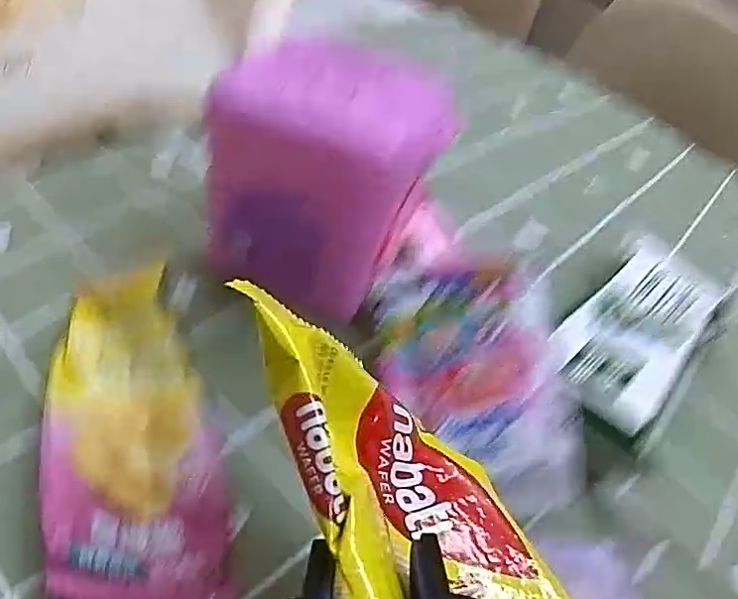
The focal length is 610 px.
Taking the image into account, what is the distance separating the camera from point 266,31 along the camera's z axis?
0.482 meters

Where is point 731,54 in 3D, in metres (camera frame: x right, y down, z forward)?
(0.535, -0.398, 0.752)

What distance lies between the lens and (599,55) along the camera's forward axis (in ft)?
2.868

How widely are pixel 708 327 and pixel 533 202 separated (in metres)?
0.135

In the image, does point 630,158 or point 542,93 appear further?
point 542,93

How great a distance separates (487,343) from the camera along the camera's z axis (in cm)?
22.6

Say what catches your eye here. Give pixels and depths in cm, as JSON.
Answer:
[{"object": "pink candy bag", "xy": [464, 356], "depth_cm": 22.4}, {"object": "yellow Nabati wafer wrapper", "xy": [405, 495], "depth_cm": 12.1}]

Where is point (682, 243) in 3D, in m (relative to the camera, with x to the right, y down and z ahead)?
(0.213, -0.046, 0.379)

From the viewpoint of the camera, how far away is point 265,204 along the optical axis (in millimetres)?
222

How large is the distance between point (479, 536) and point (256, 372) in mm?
130

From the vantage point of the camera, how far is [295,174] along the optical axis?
209 mm

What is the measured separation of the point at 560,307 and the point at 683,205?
209 millimetres

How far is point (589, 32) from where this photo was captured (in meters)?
0.879

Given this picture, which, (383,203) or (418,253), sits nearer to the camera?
(383,203)

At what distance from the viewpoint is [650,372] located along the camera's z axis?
0.228m

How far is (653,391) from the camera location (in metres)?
0.219

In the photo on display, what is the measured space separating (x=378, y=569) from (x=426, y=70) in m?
0.461

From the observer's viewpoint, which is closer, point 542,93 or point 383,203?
point 383,203
